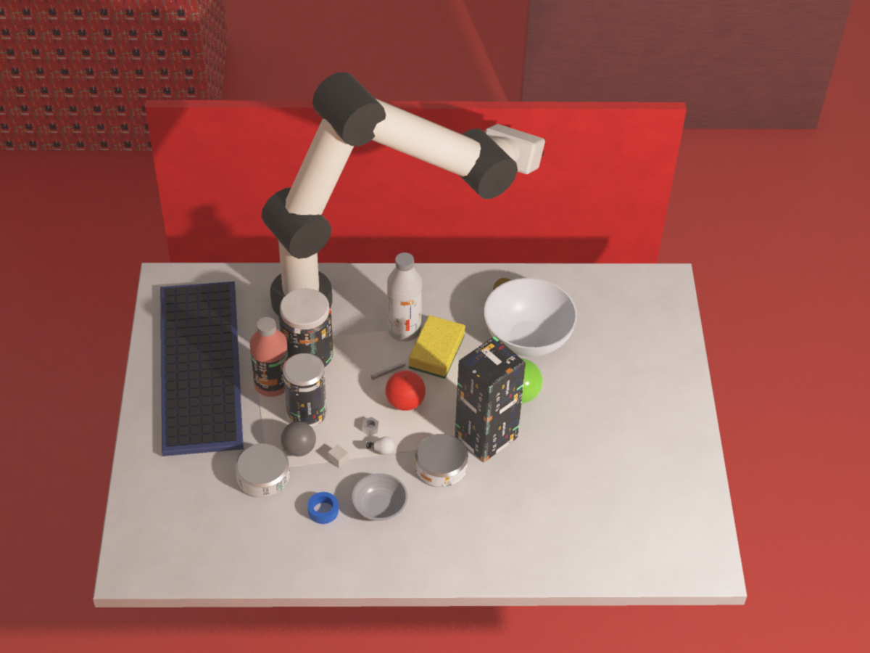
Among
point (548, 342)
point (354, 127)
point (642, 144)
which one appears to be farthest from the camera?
point (642, 144)

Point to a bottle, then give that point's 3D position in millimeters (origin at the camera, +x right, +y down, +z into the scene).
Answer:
[268, 358], at (-269, 51, 2481)

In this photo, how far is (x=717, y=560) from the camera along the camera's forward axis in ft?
7.789

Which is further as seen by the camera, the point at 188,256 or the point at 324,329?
the point at 188,256

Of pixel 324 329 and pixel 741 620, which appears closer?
pixel 324 329

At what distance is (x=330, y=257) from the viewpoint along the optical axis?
3.174m

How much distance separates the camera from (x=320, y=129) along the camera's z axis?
2442mm

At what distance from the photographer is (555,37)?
3916 millimetres

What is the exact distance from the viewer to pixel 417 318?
261.3 centimetres

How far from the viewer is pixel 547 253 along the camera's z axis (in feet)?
10.414

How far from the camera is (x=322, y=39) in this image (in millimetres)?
4379

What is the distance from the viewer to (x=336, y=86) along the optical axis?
241.3 centimetres

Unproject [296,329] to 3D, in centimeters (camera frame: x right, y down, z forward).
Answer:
(-22.7, 0.4, 250.8)

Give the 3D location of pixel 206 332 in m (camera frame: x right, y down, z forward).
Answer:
(-0.389, 0.011, 2.626)

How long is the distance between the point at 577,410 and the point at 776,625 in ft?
3.048

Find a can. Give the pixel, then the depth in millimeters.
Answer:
[305,389], 2435 millimeters

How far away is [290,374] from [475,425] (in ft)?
0.998

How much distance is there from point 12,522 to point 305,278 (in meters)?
1.113

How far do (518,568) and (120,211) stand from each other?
1.940 m
